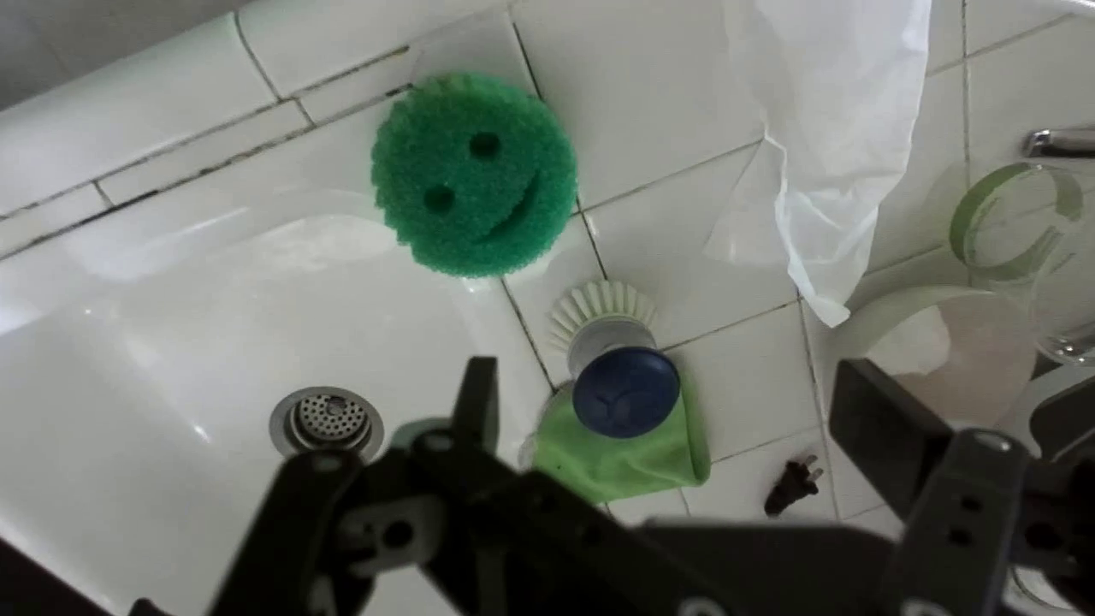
The span of the green sponge near 478,180 from edge to edge is 9.5 centimeters.
The green sponge near 478,180 sits 29.8 centimeters from the camera.
The direct distance between the green sponge near 478,180 and the sink near 213,360 works out to 42.2 centimeters.
